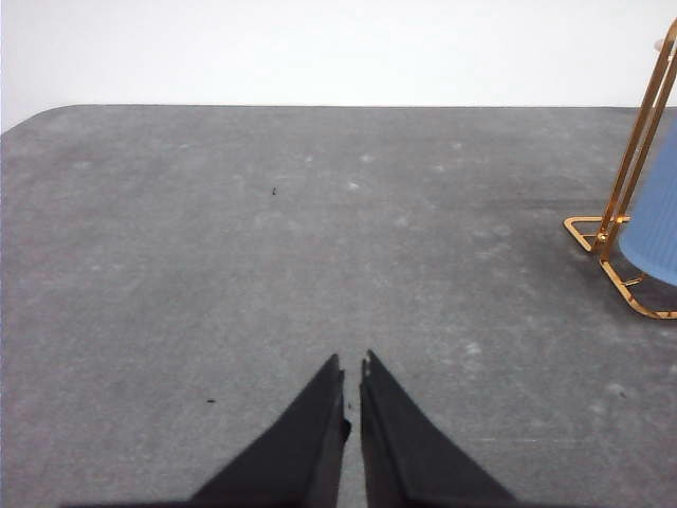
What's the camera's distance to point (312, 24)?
approx. 64.6cm
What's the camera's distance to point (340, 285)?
approx. 34.4cm
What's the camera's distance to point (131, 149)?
approx. 55.9cm
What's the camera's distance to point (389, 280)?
approx. 34.8cm
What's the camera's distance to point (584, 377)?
approx. 27.3cm
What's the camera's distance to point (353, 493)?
approx. 21.5cm
